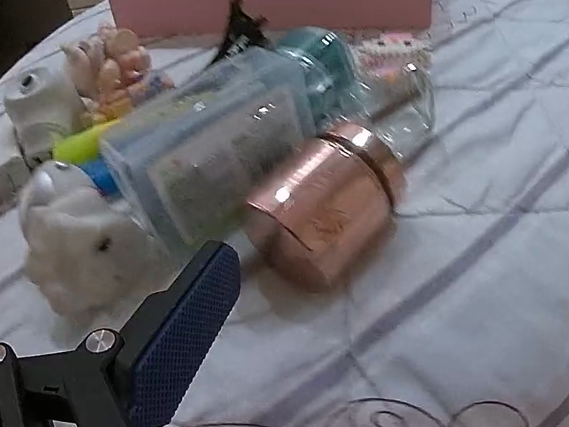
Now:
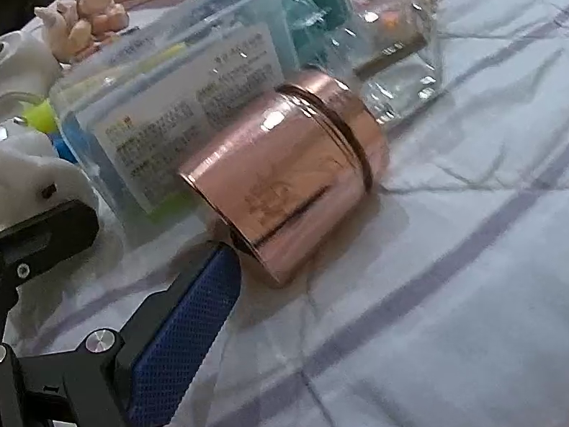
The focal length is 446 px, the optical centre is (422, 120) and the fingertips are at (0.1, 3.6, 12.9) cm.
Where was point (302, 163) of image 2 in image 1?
[348, 193]
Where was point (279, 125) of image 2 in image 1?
[329, 164]
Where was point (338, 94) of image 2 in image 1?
[367, 139]
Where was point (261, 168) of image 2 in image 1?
[321, 197]
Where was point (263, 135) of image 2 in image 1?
[318, 172]
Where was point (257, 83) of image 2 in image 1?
[281, 134]
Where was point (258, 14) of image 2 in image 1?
[282, 77]
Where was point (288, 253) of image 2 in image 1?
[335, 263]
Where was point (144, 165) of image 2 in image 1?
[189, 201]
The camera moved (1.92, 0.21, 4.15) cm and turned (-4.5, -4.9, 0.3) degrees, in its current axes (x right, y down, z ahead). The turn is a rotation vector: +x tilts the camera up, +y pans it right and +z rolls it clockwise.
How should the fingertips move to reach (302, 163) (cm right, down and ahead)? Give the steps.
Match in image 1: (348, 193)
Lens distortion: small
Corrected for the turn = (348, 193) rotated by (4.5, 4.9, -0.3) degrees = (388, 157)
Disparity in x = 388 - 302 = 86 px
Pixels from centre = 388 - 422 = -34 px
Depth = (focal length × move right - pixels from centre × move ahead) / disparity = (446 × 1.92 - (-34) × 4.15) / 86 = (856.32 - (-141.1)) / 86 = 997.42 / 86 = 11.6 cm
Right of the camera = (x - centre x) × depth / focal length = (302 - 422) × 11.6 / 446 = -3.1 cm
Down from the camera = (y - centre y) × depth / focal length = (163 - 120) × 11.6 / 446 = 1.1 cm
Offset = (right, down, depth) - fingertips = (-3.1, 1.1, 11.6) - (0.1, 3.6, 12.9) = (-3.2, -2.5, -1.3) cm
Between the fingers? no
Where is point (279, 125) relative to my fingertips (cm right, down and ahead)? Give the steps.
Match in image 1: (329, 164)
Lens distortion: small
Corrected for the turn = (329, 164) rotated by (4.5, 4.9, -0.3) degrees = (369, 129)
Disparity in x = 369 - 279 = 90 px
Pixels from centre = 369 - 422 = -53 px
Depth = (focal length × move right - pixels from centre × move ahead) / disparity = (446 × 1.92 - (-53) × 4.15) / 90 = (856.32 - (-219.95)) / 90 = 1076.27 / 90 = 12.0 cm
Right of the camera ≈ -4.0 cm
Down from the camera ≈ 0.1 cm
Offset = (right, down, depth) - fingertips = (-4.0, 0.1, 12.0) - (0.1, 3.6, 12.9) = (-4.1, -3.5, -0.9) cm
Between the fingers? no
